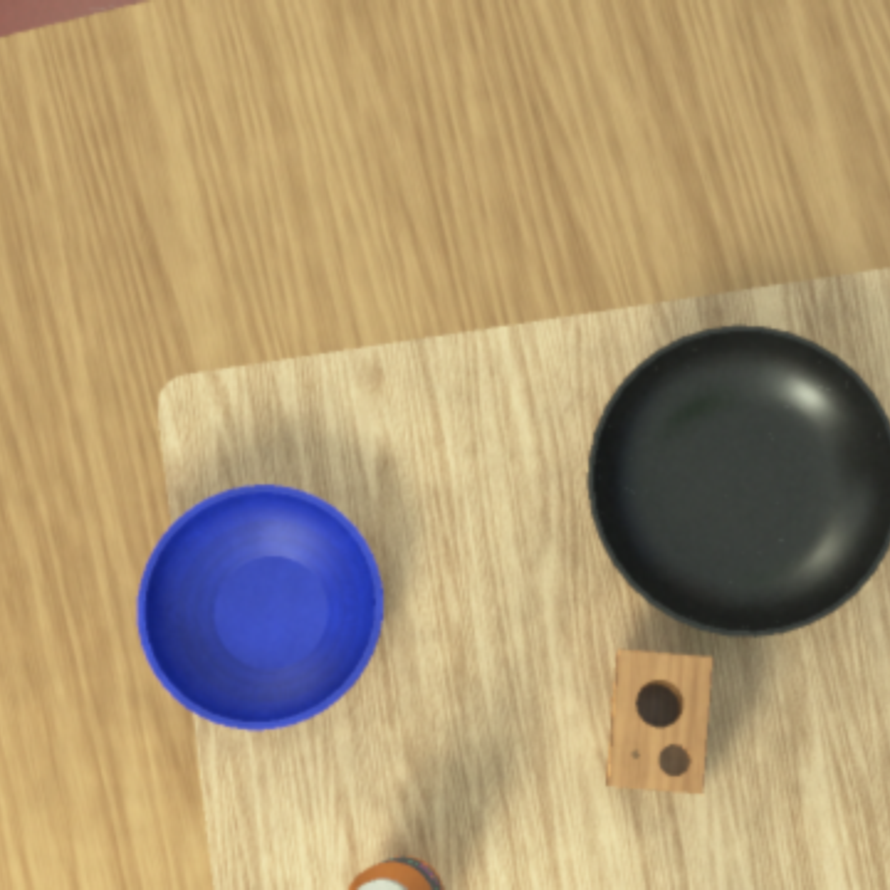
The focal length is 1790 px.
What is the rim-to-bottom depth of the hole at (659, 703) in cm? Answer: 4.1
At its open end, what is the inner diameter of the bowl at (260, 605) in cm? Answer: 11.5
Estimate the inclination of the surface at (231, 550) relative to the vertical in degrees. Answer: 60
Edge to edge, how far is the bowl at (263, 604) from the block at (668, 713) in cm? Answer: 11.9
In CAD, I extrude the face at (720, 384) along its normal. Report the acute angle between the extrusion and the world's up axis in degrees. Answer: 33
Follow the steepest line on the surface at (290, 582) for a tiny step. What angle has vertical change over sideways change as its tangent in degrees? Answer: 0
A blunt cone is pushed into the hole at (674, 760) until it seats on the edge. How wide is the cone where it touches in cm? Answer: 1.6
